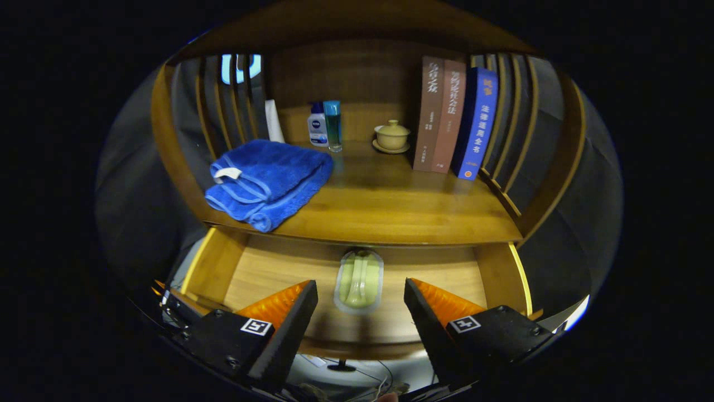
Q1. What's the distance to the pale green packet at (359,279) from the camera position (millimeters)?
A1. Its depth is about 259 millimeters.

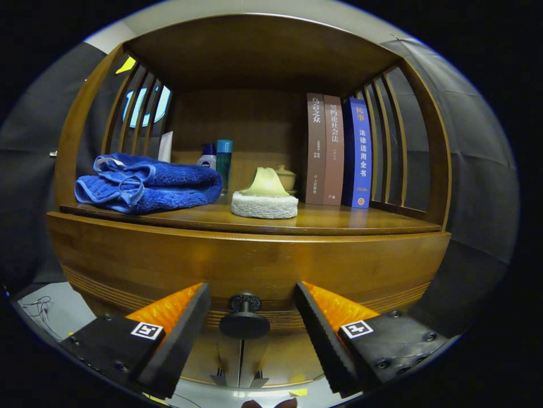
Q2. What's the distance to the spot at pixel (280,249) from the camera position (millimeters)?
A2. Its depth is about 135 millimeters.

